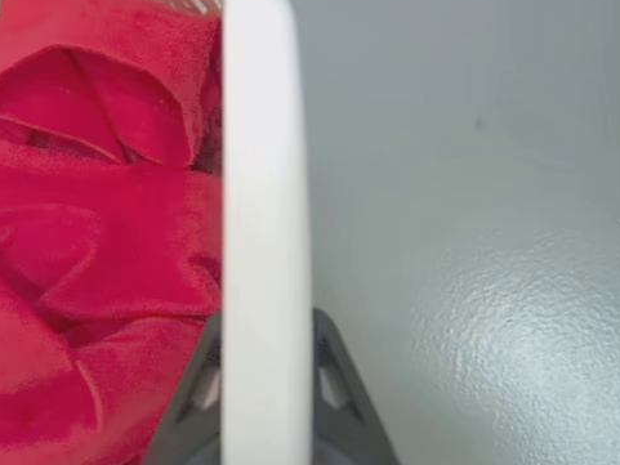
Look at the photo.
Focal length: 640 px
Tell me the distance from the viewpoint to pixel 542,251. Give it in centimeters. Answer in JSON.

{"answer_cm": 23.0}

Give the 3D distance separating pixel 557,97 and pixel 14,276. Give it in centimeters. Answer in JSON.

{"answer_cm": 19.0}

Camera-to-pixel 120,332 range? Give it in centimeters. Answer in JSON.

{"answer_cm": 15.1}

